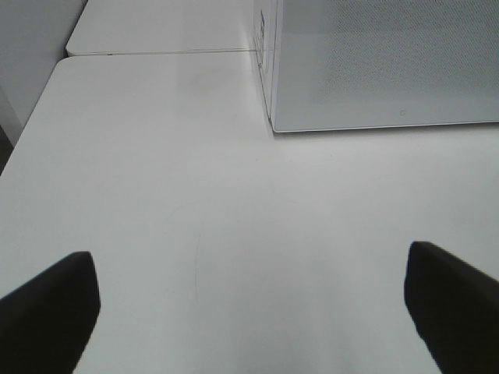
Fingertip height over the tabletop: 26.0 centimetres.
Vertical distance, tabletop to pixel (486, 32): 15.1 centimetres.
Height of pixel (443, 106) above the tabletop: 4.4 centimetres.
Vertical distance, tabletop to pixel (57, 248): 0.0 centimetres.
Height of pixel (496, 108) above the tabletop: 3.6 centimetres.
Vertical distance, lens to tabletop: 36.9 centimetres.
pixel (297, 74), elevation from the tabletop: 10.9 centimetres.
